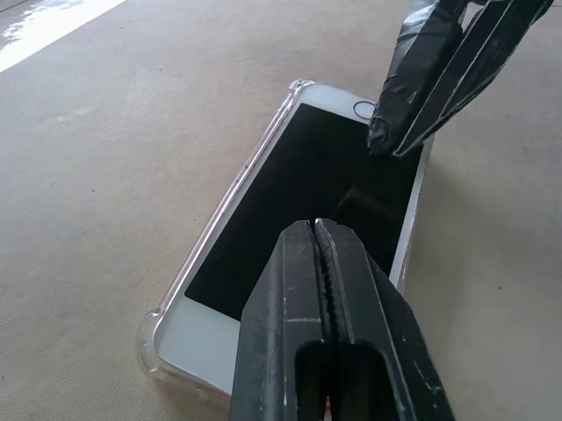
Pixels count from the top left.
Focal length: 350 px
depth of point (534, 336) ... 4.3 inches.
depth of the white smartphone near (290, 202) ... 4.9 inches.
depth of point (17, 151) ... 5.0 inches.
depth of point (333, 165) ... 5.3 inches.
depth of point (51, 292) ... 3.9 inches.
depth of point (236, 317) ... 3.9 inches.
